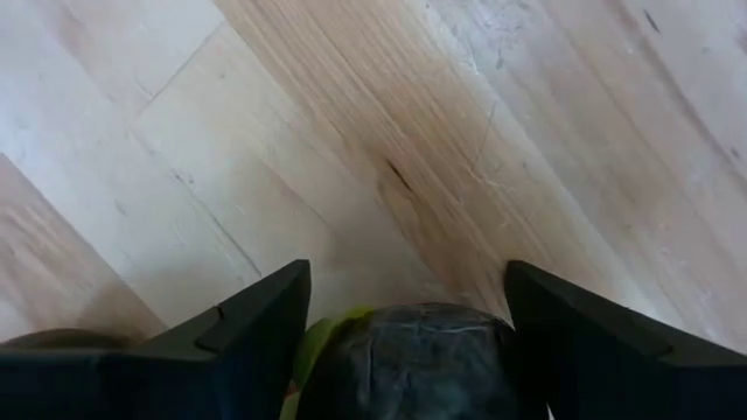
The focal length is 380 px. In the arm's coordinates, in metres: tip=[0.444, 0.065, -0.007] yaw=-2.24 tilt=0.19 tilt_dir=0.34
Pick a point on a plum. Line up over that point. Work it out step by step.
Plum: at (409, 362)
Going straight down, the gripper lands at: (411, 274)
Error right in the picture ≈ 0.001 m
Error up in the picture ≈ 0.000 m
Picture right, in the arm's axes = (cos(yaw), sin(yaw)) = (cos(-2.24), sin(-2.24)) = (-0.620, -0.784)
Picture up, in the arm's axes = (-sin(yaw), cos(yaw)) = (0.784, -0.620)
Move = error right × picture right + error up × picture up = 0.001 × (-0.620, -0.784) + 0.000 × (0.784, -0.620) = (-0.001, -0.001) m
Goal = tip + move = (0.444, 0.065) + (-0.001, -0.001) = (0.443, 0.064) m
Length of the move = √((-0.001)² + (-0.001)²) = 0.001 m
Lined up already (within 0.02 m)? 0.001 < 0.02, so yes
